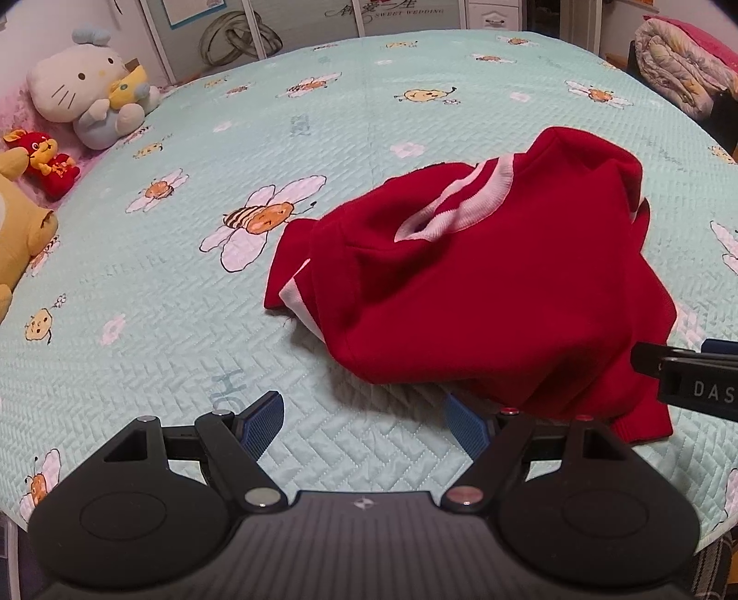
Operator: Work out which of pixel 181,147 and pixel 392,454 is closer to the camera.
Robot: pixel 392,454
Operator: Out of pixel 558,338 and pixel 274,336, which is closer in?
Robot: pixel 558,338
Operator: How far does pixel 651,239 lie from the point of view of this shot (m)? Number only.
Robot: 0.313
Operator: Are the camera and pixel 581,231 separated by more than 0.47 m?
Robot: nope
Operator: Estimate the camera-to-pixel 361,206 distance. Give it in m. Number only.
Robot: 0.255
